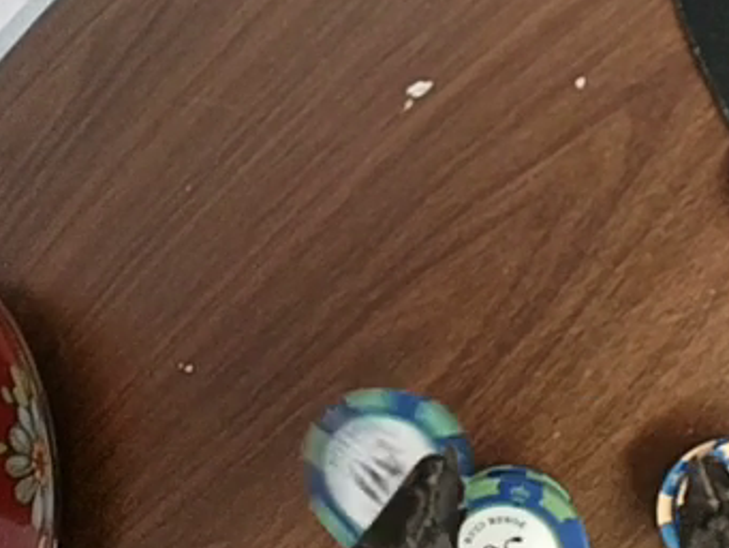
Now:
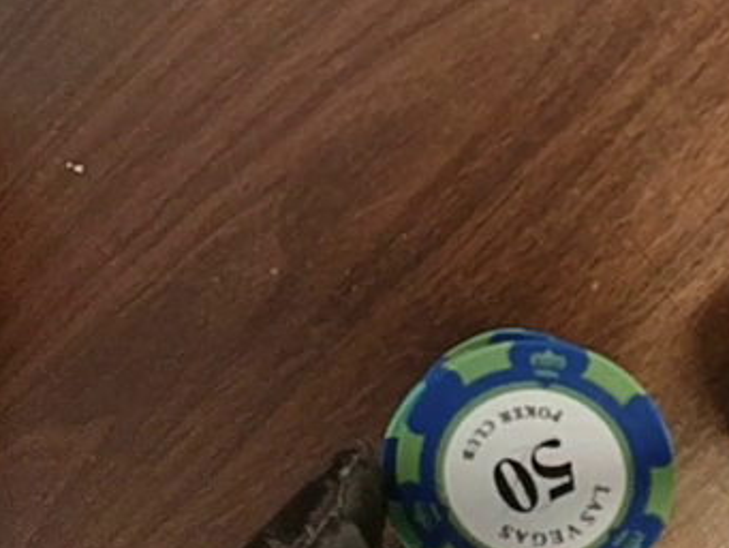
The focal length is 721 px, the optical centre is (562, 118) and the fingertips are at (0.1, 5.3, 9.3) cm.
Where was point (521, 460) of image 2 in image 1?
[498, 547]
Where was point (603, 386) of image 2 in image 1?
[551, 510]
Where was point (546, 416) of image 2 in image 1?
[515, 523]
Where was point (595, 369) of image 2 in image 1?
[548, 498]
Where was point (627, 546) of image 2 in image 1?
out of view
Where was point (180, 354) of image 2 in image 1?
[276, 496]
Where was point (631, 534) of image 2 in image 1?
out of view
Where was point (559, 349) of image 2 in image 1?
[529, 482]
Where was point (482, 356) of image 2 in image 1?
[482, 485]
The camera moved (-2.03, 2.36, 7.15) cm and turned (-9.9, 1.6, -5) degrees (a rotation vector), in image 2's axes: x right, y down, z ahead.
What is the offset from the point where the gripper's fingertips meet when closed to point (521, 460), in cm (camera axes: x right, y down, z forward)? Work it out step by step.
Match in image 1: (498, 547)
Lens distortion: too large to triangulate
Estimated depth ≈ 8.8 cm
Right of the camera ≈ -0.5 cm
Down from the camera ≈ 4.5 cm
From the fingertips = (right, down, depth) - fingertips = (-0.5, 4.5, 8.8) - (0.1, 5.3, 9.3) = (-0.6, -0.8, -0.5) cm
Between the fingers? yes
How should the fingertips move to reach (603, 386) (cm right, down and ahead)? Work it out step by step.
Match in image 1: (551, 510)
Lens distortion: too large to triangulate
Estimated depth ≈ 9.0 cm
Right of the camera ≈ 0.5 cm
Down from the camera ≈ 3.5 cm
From the fingertips = (right, down, depth) - fingertips = (0.5, 3.5, 9.0) - (0.1, 5.3, 9.3) = (0.4, -1.8, -0.3) cm
Between the fingers? maybe
